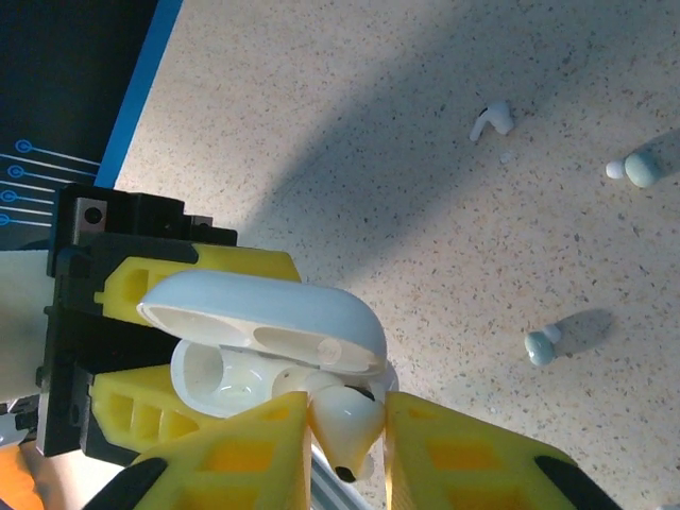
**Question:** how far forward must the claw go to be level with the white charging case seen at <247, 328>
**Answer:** 0.6 cm

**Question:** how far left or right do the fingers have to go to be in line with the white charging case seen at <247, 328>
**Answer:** 2.2 cm left

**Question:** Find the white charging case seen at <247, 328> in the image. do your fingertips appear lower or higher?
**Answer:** lower

